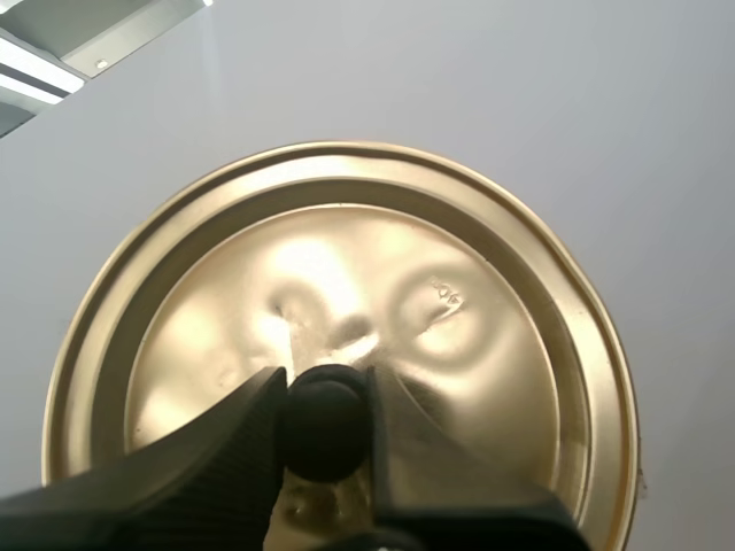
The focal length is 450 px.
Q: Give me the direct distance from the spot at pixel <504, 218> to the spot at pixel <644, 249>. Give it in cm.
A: roughly 30.9 cm
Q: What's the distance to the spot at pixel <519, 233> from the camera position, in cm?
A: roughly 13.3 cm
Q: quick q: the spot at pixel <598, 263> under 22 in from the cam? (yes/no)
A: yes
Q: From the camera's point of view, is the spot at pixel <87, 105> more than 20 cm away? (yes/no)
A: yes
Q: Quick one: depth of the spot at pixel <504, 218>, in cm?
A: roughly 13.4 cm
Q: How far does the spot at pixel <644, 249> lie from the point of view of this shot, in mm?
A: roughly 377 mm
